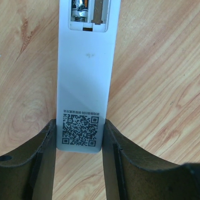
To be in line with the white remote near (84, 75), the fingertips should slide 0.3 centimetres to the right.
In the gripper's forward direction, the gap from the tips to the white remote near (84, 75) measures 0.5 centimetres.
